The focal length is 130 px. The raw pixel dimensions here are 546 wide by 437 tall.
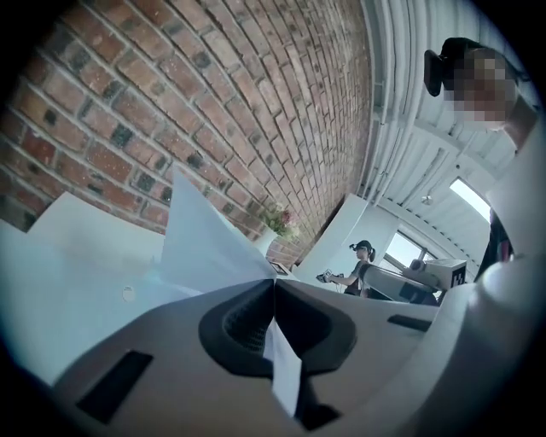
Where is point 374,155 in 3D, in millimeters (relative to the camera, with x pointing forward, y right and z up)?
(1484, 1510, 893)

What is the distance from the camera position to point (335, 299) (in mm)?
65

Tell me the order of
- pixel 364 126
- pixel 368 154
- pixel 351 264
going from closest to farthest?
pixel 364 126 → pixel 368 154 → pixel 351 264

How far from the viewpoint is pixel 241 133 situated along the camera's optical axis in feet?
1.12

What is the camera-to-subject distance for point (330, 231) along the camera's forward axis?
1.57 metres

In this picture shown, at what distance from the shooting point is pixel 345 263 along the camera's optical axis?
2053mm

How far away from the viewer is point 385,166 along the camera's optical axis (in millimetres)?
1478

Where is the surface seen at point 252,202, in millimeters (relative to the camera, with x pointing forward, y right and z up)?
(531, -78, 59)

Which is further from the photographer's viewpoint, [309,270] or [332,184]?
[309,270]

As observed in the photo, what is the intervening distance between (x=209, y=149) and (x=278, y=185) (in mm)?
350

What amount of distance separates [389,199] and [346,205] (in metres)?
1.92

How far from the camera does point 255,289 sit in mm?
83

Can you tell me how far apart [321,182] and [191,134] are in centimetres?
86.3

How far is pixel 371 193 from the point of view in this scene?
2.14 meters

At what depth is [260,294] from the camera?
0.08 meters

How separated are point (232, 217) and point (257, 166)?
0.703 ft

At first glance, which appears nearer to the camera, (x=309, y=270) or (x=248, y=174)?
(x=248, y=174)

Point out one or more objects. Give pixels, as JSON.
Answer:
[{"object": "paper", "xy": [205, 239]}]
